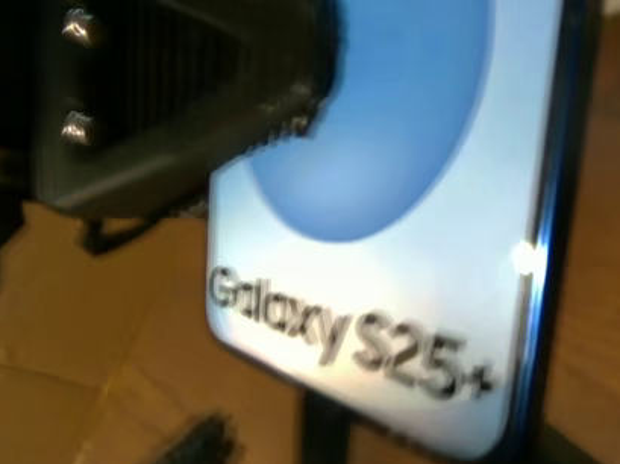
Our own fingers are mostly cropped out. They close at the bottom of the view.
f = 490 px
**does the phone fall within 6.4 centimeters of gripper tips
A: Yes
B: No**
A

